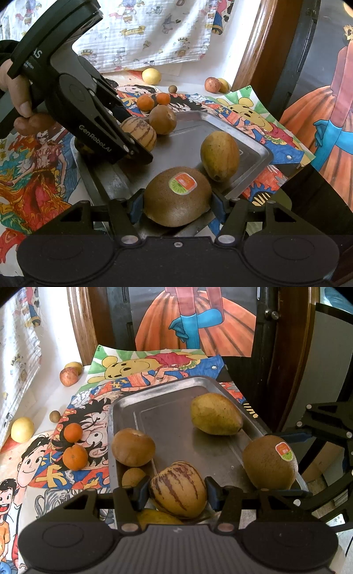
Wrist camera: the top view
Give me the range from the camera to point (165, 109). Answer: 10.4 inches
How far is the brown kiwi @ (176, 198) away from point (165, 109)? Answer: 7.3 inches
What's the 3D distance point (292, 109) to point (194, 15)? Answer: 22.5 inches
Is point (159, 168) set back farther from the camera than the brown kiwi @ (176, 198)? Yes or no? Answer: Yes
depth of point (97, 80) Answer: 6.7 inches
